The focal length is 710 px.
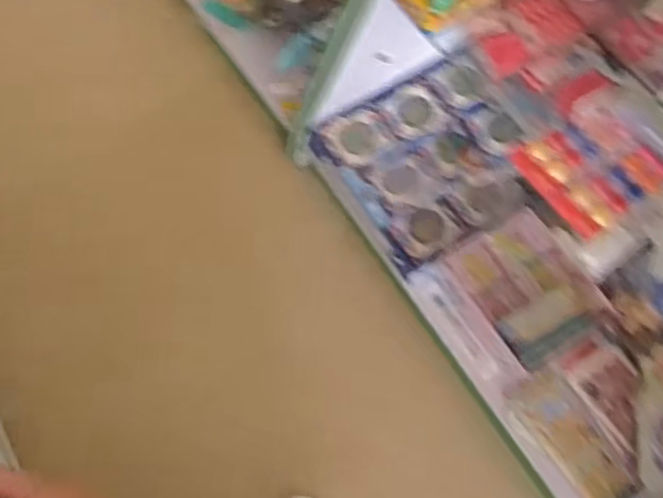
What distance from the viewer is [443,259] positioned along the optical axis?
1366 mm

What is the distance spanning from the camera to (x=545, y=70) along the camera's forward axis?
1.060m

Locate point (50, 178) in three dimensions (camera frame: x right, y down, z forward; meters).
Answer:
(-0.677, -0.170, 1.611)

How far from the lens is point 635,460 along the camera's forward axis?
52.01 inches

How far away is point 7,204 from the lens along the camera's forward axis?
1.560 metres

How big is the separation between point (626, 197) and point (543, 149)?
127mm

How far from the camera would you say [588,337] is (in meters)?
1.396

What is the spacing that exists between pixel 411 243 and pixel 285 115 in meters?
0.376

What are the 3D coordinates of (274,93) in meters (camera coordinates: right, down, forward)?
(-0.123, -0.332, 1.469)

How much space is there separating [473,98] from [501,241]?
29.9cm

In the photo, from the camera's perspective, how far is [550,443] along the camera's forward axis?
1.343 meters

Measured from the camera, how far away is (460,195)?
4.740 ft

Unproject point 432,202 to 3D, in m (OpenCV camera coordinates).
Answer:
(0.186, -0.094, 1.403)

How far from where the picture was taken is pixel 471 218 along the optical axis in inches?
54.82

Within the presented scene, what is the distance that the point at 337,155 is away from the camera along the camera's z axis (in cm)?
141.3
